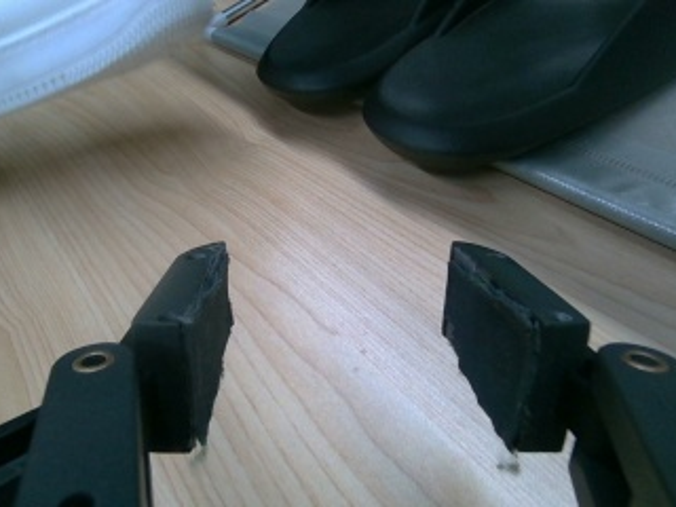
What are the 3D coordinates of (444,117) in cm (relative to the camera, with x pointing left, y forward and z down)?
(-4.5, 20.1, -5.8)

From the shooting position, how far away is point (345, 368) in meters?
0.177

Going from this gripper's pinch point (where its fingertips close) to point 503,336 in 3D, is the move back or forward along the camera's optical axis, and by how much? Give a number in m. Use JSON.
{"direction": "back", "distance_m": 0.031}

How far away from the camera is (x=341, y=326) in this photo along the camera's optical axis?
0.189 meters

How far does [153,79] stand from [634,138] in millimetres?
326

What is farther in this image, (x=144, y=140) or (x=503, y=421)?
(x=144, y=140)

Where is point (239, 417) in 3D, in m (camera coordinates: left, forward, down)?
(0.038, 0.173, 0.063)

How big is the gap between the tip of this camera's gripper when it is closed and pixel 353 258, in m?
0.096

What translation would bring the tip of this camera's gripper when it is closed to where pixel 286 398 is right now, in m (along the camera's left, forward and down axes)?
(0.020, 0.061, 0.049)

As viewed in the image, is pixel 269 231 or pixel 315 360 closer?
pixel 315 360

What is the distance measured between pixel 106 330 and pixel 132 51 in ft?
0.423

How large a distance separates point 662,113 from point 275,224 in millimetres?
187

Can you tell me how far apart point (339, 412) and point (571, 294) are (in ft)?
0.320

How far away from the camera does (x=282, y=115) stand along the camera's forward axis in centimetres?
28.9

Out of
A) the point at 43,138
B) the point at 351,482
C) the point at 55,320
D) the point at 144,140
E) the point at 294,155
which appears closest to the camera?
the point at 351,482

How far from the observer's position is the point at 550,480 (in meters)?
0.143

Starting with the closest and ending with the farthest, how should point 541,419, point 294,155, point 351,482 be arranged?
1. point 541,419
2. point 351,482
3. point 294,155

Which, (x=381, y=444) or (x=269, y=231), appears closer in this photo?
(x=381, y=444)

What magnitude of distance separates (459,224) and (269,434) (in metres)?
0.120

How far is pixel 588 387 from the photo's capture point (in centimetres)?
7.2

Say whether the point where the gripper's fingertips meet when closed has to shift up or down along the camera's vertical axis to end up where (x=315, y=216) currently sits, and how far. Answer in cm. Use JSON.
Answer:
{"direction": "up", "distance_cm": 2.5}

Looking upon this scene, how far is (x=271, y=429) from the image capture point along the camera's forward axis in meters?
0.168

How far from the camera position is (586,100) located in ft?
0.658

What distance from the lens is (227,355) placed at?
0.622 ft

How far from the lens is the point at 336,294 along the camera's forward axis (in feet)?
0.652

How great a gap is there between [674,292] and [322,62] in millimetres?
188

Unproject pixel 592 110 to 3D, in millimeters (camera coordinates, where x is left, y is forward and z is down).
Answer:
(-108, 204, -61)
